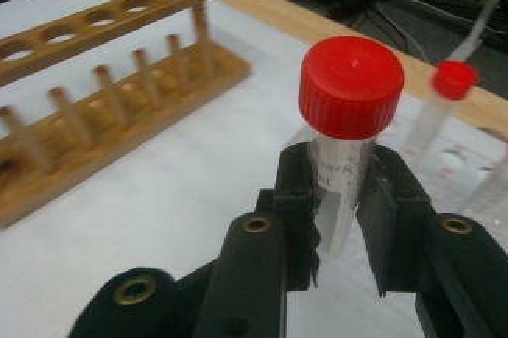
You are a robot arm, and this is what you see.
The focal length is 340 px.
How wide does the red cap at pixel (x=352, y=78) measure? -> My estimate is 1.6 centimeters.
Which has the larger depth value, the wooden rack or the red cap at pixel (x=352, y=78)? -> It would be the wooden rack.
